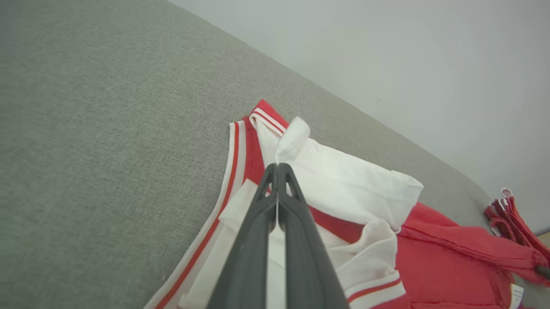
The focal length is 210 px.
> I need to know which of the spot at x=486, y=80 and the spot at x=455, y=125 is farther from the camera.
the spot at x=455, y=125
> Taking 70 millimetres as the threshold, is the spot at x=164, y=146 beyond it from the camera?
yes
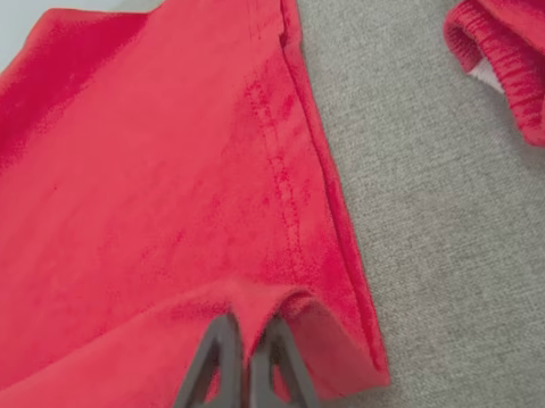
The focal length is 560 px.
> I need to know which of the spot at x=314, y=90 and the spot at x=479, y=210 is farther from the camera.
the spot at x=314, y=90
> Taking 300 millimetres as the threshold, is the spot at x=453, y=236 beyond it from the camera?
no
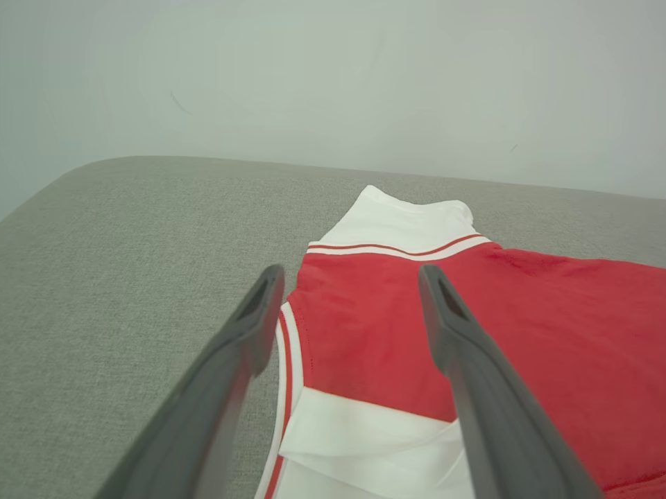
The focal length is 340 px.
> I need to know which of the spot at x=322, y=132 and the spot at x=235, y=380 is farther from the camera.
the spot at x=322, y=132
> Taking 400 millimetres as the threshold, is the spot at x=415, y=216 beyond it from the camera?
no
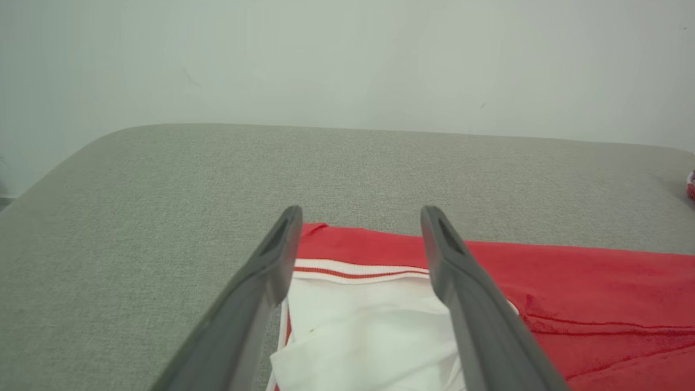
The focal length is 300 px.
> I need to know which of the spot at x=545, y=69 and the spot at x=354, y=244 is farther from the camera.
the spot at x=545, y=69
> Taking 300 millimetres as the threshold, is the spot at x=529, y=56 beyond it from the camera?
yes
